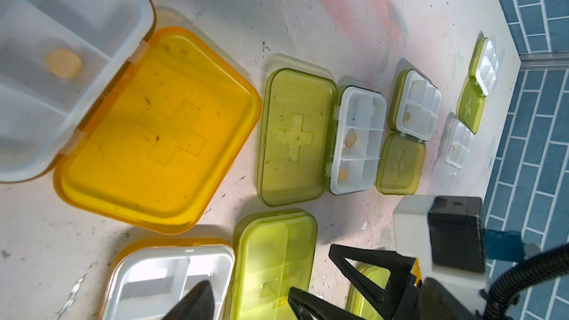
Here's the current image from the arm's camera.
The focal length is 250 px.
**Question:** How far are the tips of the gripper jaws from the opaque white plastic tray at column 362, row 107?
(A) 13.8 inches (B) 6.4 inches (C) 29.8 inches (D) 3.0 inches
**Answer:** B

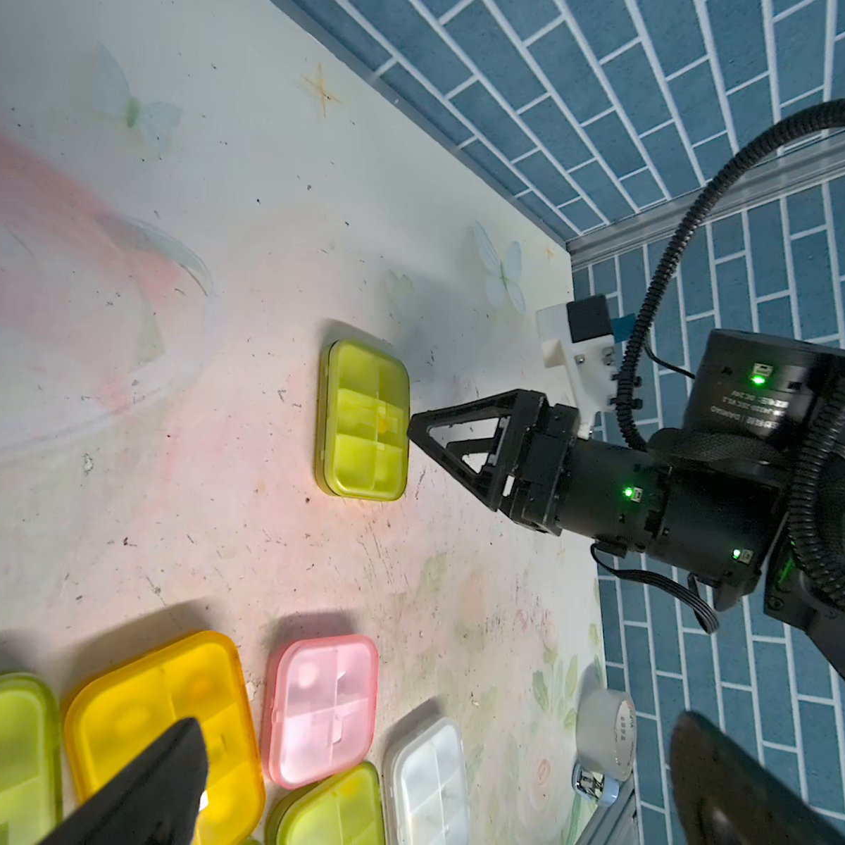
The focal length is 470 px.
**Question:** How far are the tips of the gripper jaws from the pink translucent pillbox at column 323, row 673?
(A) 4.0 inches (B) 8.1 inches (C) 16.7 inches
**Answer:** B

